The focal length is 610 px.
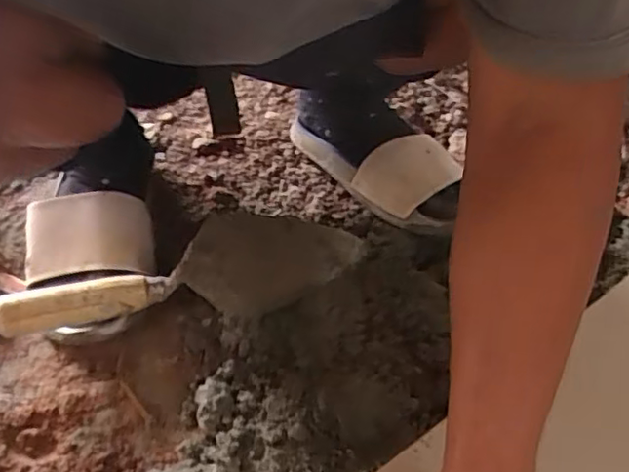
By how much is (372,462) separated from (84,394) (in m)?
0.234

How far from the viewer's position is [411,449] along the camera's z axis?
436 millimetres

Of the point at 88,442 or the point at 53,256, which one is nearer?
the point at 88,442

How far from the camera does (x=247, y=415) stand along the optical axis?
0.462 m

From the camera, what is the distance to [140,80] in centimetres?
49.5

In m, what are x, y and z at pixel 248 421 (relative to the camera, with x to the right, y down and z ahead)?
(-0.049, 0.138, 0.458)

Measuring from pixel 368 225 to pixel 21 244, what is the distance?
1.100ft

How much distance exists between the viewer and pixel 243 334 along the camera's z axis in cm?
50.7

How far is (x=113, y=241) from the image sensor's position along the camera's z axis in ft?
1.766

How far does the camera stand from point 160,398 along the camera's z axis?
1.598 ft

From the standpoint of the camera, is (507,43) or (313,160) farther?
(313,160)

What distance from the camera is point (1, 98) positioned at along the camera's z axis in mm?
284

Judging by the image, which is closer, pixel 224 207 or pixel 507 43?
pixel 507 43

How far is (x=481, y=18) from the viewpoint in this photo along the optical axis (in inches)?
10.77

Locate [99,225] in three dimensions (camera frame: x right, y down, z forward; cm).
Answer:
(-18.7, -0.9, 53.9)

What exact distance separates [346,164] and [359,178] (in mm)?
24

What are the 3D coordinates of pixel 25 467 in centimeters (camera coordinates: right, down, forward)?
(-21.0, 16.9, 45.3)

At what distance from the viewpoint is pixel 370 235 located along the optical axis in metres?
0.582

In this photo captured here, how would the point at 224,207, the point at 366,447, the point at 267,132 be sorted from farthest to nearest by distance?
1. the point at 267,132
2. the point at 224,207
3. the point at 366,447

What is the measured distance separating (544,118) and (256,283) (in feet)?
0.930

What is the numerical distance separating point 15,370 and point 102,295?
10.5cm

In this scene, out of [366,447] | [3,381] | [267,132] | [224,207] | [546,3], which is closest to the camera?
[546,3]

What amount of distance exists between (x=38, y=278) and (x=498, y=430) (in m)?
0.413
